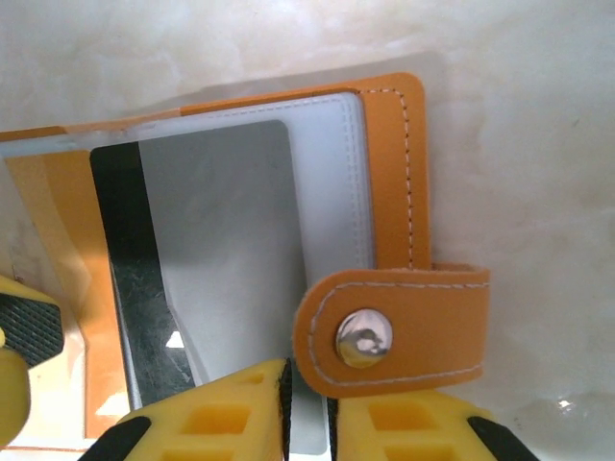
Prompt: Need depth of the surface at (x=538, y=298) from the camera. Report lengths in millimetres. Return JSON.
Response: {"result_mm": 82}

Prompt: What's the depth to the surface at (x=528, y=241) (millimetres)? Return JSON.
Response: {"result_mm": 81}

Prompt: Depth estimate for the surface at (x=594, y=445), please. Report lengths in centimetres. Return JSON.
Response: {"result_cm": 8.2}

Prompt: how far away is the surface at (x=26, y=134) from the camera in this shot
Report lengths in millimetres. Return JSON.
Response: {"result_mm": 105}

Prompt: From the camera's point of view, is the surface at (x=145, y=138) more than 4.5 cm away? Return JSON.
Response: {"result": true}

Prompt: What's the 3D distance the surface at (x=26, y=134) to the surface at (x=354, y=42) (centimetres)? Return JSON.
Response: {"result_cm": 9.3}

